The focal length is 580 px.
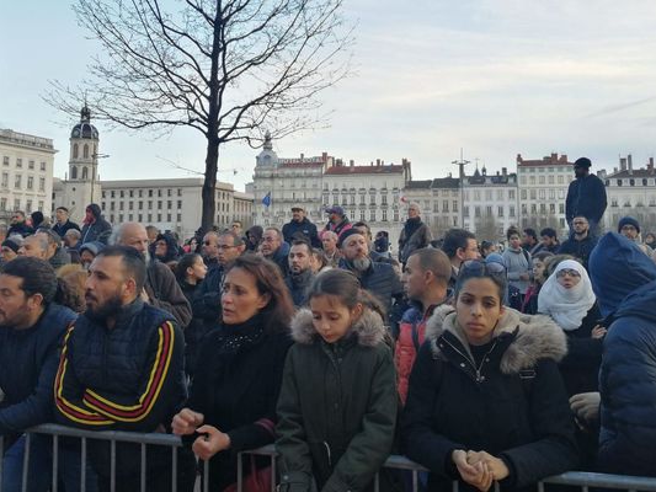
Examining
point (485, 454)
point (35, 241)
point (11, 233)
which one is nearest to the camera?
point (485, 454)

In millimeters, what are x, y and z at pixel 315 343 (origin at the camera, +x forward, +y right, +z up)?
(3064, -65, -513)

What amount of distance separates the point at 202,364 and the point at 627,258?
2366 mm

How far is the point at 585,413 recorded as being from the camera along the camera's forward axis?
9.80 feet

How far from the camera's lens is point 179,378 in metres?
3.53

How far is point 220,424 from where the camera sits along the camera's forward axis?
10.5 ft

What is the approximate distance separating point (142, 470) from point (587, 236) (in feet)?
25.0

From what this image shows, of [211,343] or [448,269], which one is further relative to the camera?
[448,269]

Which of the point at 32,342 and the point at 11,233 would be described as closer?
the point at 32,342

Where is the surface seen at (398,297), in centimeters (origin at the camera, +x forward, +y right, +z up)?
(654, 78, -57)

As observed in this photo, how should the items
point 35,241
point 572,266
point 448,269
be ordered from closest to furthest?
point 448,269, point 572,266, point 35,241

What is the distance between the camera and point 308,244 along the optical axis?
675 centimetres

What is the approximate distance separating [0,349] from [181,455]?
142cm

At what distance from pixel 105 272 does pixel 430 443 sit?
2141mm

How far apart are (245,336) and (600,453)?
188 cm

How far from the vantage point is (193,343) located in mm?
6213

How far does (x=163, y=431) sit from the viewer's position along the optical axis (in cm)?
355

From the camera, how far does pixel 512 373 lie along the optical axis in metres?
2.75

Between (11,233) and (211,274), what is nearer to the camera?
(211,274)

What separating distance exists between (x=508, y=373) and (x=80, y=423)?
7.75ft

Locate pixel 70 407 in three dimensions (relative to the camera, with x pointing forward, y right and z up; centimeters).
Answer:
(335, -147, -93)

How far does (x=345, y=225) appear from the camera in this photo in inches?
436

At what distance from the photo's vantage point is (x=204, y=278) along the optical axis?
7.10 m
